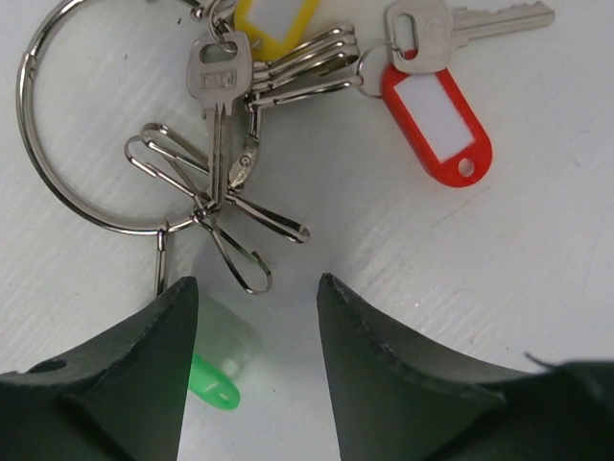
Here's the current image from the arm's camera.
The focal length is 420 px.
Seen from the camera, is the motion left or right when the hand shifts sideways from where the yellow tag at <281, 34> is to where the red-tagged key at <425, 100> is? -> right
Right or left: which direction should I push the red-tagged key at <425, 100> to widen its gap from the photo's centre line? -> right
